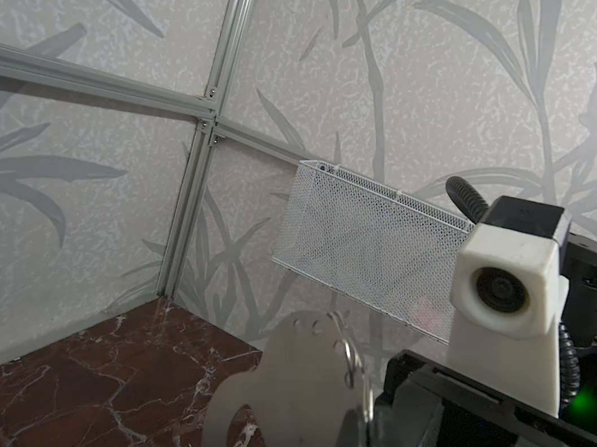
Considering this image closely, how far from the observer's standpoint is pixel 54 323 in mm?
718

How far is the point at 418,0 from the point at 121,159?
579 mm

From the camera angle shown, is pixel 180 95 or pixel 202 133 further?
pixel 202 133

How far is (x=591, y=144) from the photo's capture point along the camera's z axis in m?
0.561

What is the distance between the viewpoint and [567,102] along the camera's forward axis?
22.41 inches

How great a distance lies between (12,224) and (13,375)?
0.630 ft

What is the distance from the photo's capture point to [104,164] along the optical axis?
69.1 centimetres

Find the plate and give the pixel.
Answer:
(297, 391)

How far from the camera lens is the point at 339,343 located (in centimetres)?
10.9

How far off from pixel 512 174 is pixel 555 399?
56.3 cm

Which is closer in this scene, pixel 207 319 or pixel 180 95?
pixel 180 95

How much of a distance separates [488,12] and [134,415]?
0.806 meters

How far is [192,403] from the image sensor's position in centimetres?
63.0

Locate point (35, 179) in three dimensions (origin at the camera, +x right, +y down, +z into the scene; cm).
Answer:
(-35.5, -5.9, 60.7)

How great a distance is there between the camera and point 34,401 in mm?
572

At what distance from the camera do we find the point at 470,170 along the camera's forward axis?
25.54 inches

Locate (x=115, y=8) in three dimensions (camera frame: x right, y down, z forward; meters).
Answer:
(-0.253, -0.289, 0.597)

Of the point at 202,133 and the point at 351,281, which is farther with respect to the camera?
the point at 202,133
